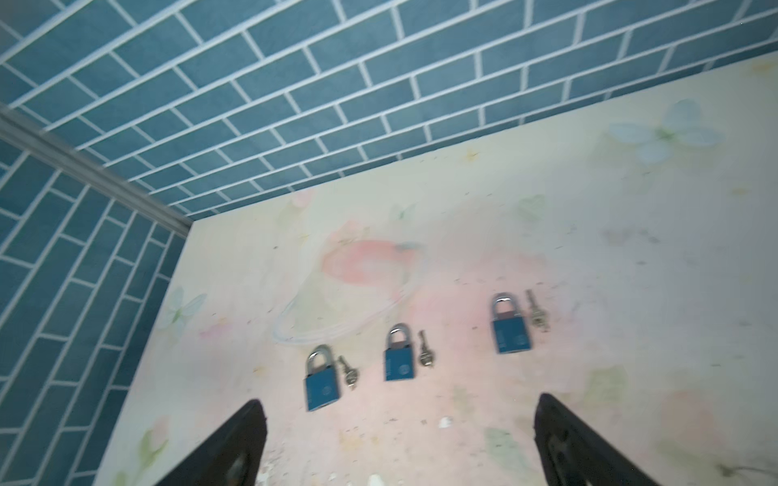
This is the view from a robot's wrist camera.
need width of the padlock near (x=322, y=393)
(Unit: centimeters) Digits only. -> 4.5
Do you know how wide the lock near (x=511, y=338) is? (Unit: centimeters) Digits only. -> 3.6
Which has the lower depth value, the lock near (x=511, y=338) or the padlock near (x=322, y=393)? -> lock
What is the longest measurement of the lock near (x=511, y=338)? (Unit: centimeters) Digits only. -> 6.8
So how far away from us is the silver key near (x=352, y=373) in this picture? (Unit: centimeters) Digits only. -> 37.0
